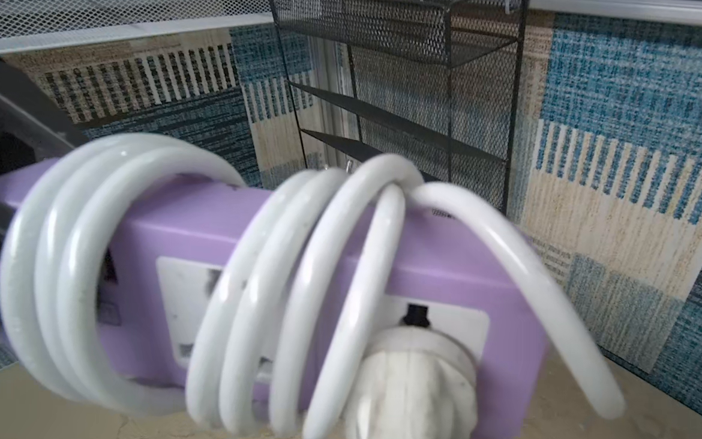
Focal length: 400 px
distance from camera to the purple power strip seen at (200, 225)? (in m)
0.109 metres
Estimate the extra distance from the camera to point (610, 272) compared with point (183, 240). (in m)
0.363 metres
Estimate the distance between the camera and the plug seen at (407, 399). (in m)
0.086 metres
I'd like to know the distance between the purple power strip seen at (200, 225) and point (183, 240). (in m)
0.005 metres
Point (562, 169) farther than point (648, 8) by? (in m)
0.148 metres
